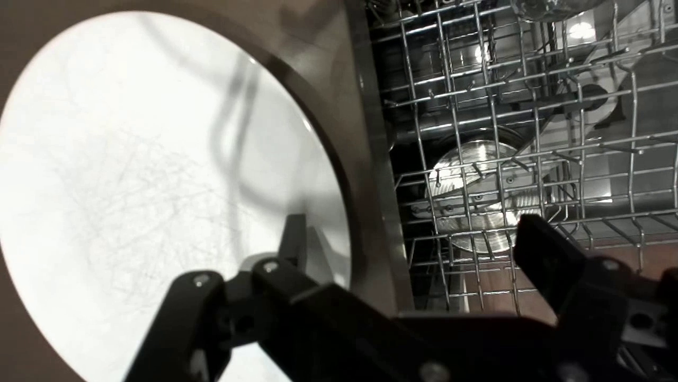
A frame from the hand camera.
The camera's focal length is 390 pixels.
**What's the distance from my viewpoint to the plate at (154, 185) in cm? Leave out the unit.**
18.4

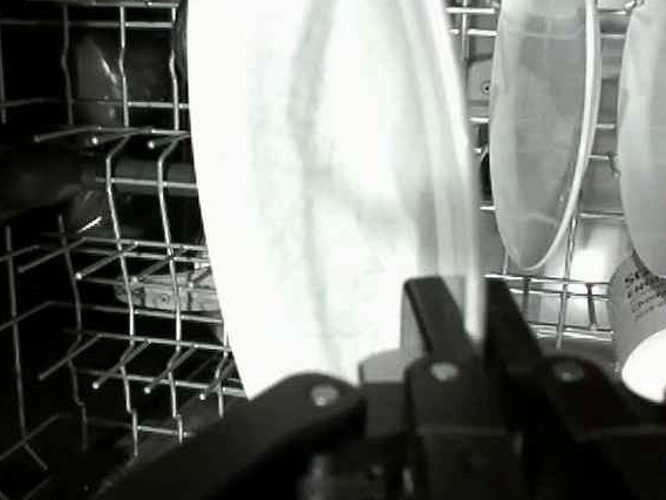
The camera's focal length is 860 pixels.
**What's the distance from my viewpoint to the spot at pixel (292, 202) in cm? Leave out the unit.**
22.9

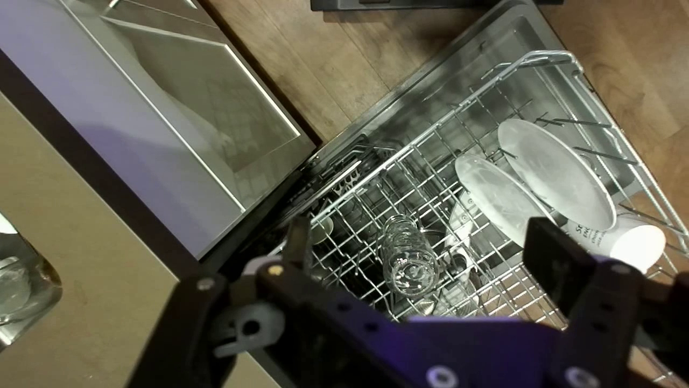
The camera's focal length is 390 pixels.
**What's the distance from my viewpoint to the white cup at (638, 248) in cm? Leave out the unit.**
54.8

